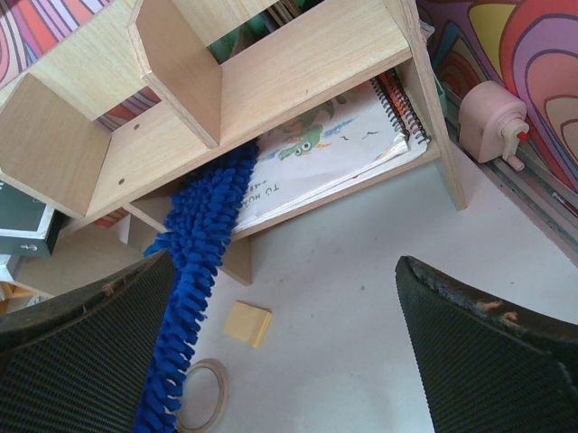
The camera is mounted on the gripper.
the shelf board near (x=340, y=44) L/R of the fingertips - Right.
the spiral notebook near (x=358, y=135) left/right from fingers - Right 78 mm.
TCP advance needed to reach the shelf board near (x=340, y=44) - 244 mm.
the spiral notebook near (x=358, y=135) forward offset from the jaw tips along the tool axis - 250 mm.
